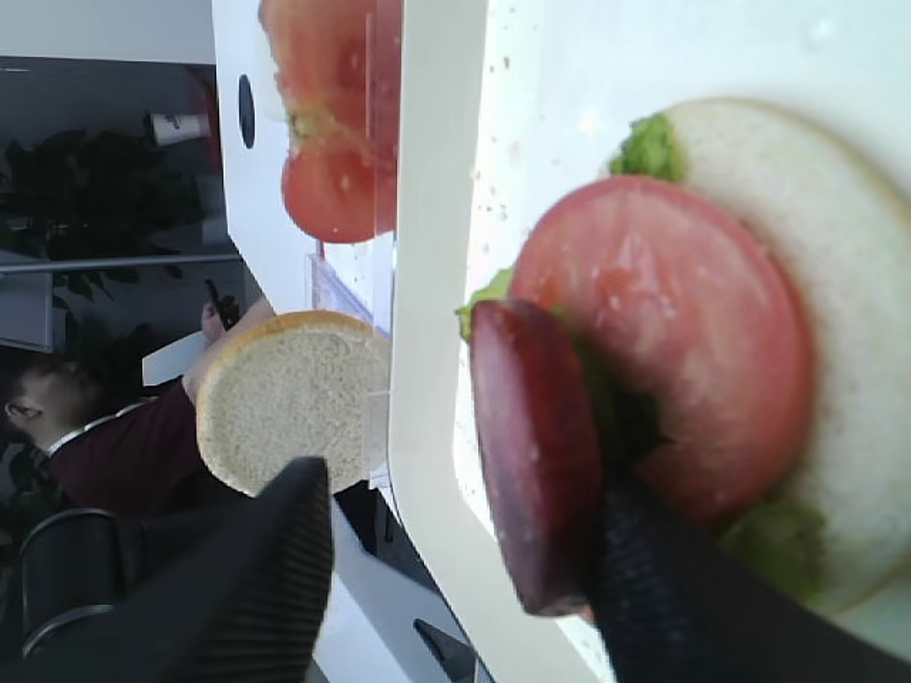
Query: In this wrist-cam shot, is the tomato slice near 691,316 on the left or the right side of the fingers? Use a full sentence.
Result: Aligning the TCP with the tomato slice near 691,316 requires a shift to the right.
